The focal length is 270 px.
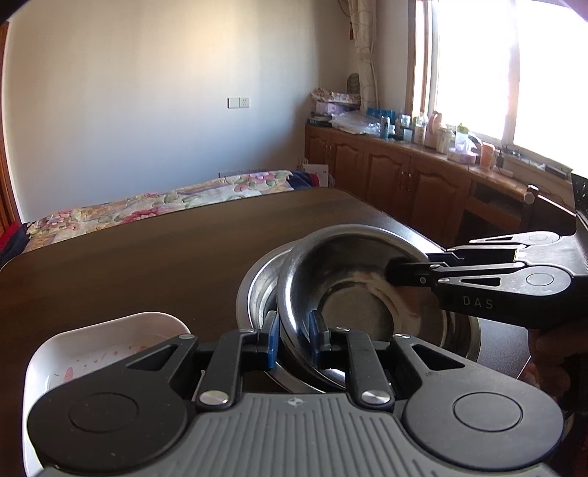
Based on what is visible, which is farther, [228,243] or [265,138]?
[265,138]

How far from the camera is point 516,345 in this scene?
199 mm

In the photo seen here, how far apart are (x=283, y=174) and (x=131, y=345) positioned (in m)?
1.34

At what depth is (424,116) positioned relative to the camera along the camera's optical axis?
4.833ft

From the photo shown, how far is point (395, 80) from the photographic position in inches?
63.83

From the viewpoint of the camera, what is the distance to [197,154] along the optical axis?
1890 millimetres

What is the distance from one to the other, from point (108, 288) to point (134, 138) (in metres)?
1.87

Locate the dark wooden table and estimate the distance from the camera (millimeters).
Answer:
[146,257], 311 millimeters

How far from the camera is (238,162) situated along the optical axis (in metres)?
2.08

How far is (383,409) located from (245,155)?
7.296 feet

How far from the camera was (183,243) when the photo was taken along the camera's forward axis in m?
0.34

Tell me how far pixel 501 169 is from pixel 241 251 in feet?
4.70

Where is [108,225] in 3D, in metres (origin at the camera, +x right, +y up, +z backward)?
(-0.790, 0.120, -0.944)

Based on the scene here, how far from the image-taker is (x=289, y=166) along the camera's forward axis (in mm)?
2291

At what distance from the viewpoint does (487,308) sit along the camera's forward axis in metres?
0.12

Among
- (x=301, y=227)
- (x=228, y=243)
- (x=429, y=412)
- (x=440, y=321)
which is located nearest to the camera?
(x=429, y=412)

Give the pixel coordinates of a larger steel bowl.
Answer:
[257,282]

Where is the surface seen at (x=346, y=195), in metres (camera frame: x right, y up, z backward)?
(0.094, 0.112, -0.512)

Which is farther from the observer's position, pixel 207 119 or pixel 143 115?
pixel 207 119
